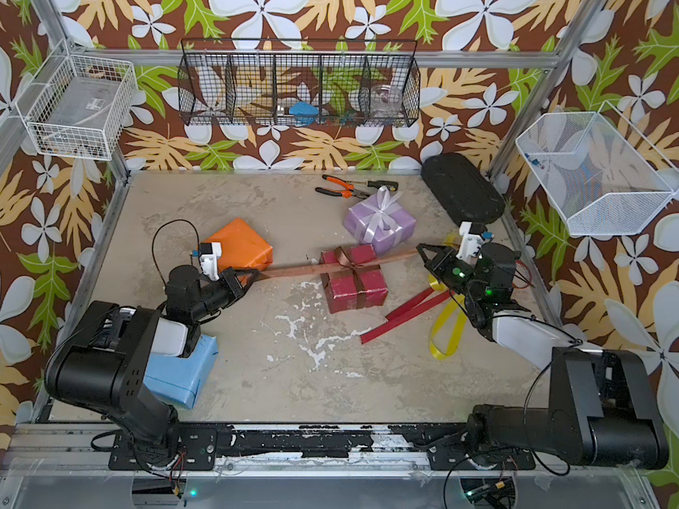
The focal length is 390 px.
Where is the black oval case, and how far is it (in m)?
(472, 199), 1.089 m
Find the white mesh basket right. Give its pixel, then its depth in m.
(605, 179), 0.826 m
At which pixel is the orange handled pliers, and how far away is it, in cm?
(350, 191), 116.1 cm
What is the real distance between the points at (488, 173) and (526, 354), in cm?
82.8
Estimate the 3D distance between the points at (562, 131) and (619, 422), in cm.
76.0
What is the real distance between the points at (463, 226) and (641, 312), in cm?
34.7
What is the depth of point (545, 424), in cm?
51.0
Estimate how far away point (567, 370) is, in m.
0.45
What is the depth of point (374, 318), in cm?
93.5
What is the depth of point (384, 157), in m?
1.23
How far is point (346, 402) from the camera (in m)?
0.82
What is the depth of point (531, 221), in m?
1.10
